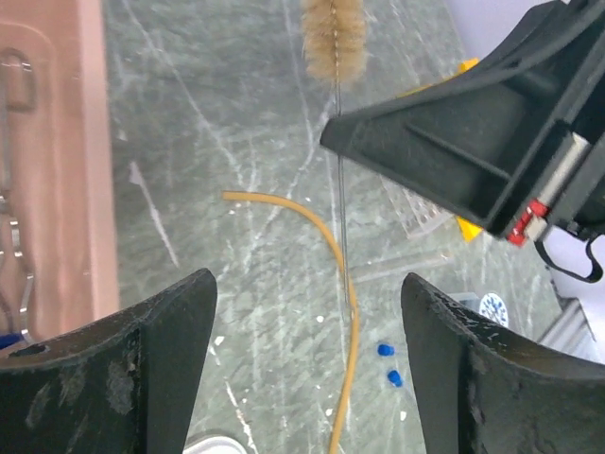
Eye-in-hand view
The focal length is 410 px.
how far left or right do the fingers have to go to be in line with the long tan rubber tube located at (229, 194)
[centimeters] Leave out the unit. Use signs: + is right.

-8.9

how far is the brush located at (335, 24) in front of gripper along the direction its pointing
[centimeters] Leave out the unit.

8.5

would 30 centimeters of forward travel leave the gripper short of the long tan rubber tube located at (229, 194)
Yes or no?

No

